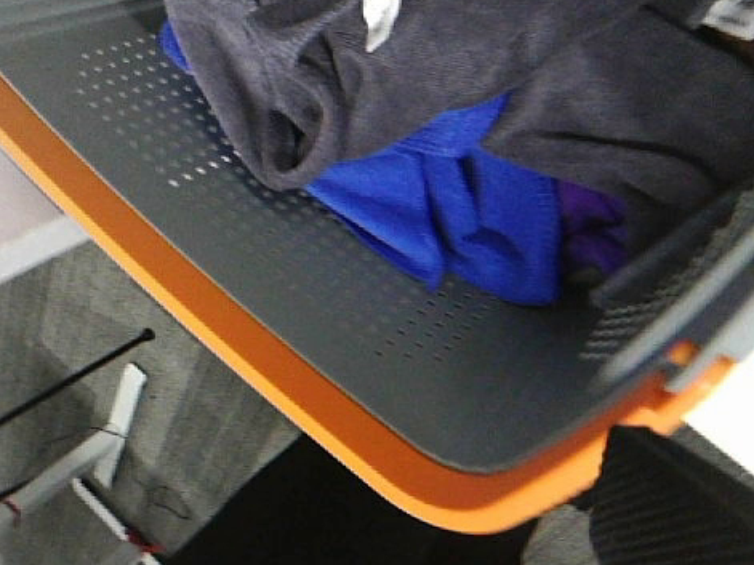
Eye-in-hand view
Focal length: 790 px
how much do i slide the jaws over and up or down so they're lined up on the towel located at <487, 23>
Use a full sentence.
For a straight-on approach to the towel located at <487, 23>, shift the end effector 8.0 centimeters to the right and 5.5 centimeters up.
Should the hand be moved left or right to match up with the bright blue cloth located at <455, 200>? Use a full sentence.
To grasp the bright blue cloth located at <455, 200>, the jaws have to slide right.
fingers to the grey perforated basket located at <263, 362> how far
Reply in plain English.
Distance from the fingertips to the grey perforated basket located at <263, 362>: 22.0 centimeters.
